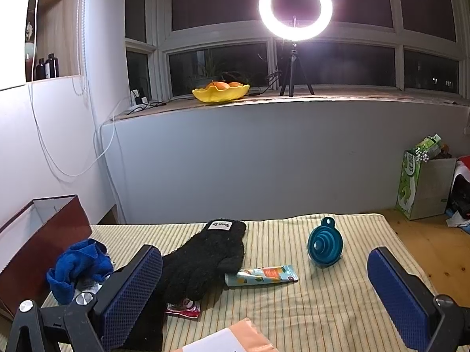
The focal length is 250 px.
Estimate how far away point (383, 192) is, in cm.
88.9
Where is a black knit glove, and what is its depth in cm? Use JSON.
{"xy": [203, 264], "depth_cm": 32.8}
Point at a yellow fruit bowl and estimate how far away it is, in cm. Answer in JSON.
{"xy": [221, 93], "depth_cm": 75.9}
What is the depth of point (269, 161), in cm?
82.3
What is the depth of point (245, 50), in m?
1.36
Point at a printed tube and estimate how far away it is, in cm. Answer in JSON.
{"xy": [263, 274], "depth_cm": 33.0}
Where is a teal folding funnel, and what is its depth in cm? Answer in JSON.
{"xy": [321, 244], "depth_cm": 36.4}
